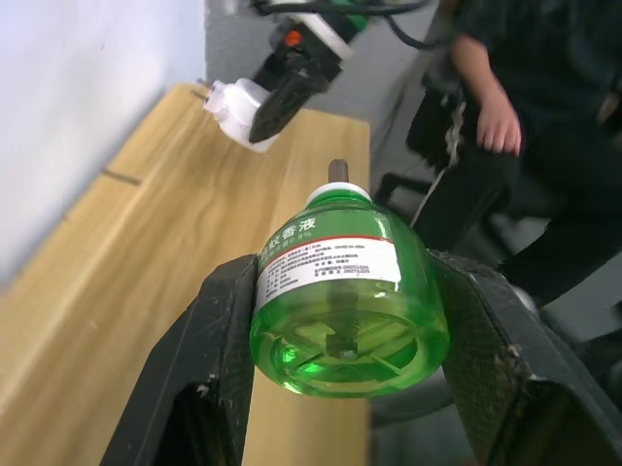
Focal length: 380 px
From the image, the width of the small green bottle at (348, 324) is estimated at 3.7 centimeters.
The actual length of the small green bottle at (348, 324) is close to 5.3 centimeters.
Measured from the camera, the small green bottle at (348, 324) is 7.1 centimeters away.
